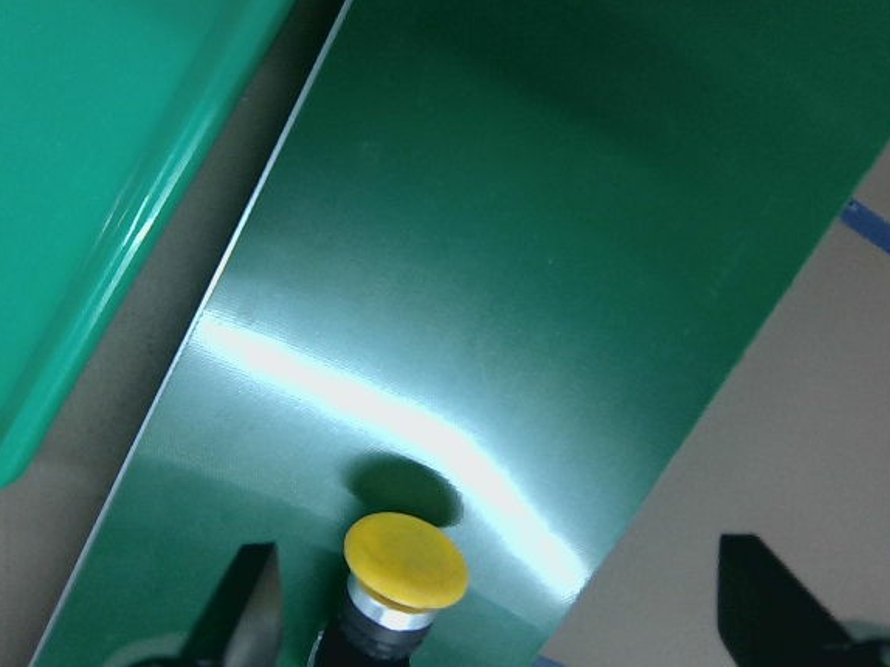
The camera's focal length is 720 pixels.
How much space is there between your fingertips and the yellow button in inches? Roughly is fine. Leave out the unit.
2
